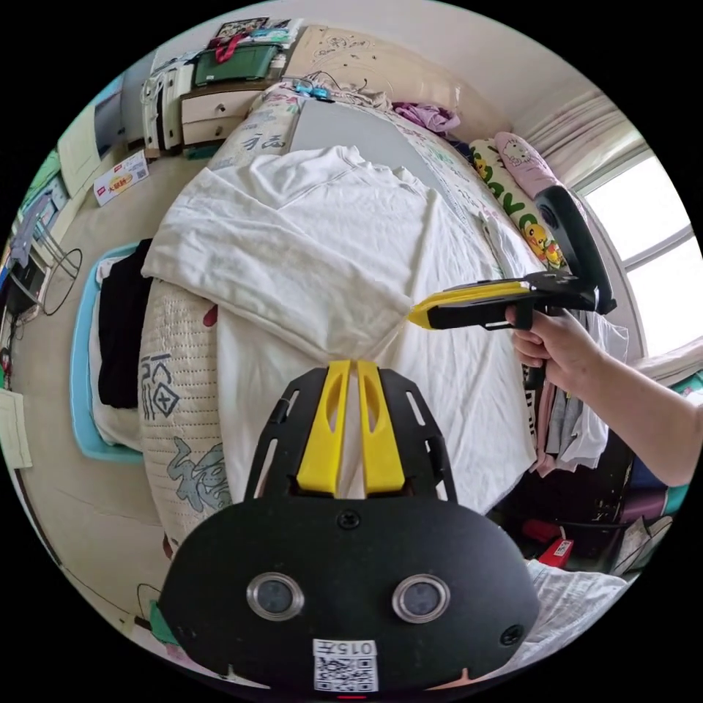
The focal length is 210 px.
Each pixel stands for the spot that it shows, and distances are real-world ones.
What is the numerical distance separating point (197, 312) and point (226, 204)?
140 millimetres

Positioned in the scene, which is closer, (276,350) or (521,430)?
(276,350)

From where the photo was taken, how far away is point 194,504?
0.109m

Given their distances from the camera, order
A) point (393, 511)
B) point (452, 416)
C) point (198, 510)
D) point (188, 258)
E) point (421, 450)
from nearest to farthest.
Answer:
point (393, 511), point (421, 450), point (198, 510), point (188, 258), point (452, 416)

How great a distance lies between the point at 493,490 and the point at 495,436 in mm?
79

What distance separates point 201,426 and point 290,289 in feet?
0.447

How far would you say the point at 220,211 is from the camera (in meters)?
0.166

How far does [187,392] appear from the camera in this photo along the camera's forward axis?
132mm

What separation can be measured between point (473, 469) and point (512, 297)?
198 mm

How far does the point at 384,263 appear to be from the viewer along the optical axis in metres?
0.222

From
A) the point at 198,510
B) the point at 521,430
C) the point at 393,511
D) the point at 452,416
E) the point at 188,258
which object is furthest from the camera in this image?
the point at 521,430

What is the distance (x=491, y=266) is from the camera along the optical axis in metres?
0.354

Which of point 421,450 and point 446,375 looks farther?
point 446,375

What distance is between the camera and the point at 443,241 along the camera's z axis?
0.954 ft

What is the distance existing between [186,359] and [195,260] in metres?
0.094

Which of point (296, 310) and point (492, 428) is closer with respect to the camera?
point (296, 310)

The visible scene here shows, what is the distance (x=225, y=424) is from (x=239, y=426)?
1.1 centimetres

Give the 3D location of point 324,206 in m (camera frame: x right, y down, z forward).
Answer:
(-0.037, -0.190, 0.214)

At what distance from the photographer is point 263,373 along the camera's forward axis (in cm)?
15.1

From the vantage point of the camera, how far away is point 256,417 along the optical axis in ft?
0.461

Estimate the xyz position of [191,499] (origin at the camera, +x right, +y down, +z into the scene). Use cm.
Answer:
(-13.0, 11.2, 11.0)

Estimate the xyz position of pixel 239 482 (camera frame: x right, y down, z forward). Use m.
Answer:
(-0.084, 0.090, 0.121)

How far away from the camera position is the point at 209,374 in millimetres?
142
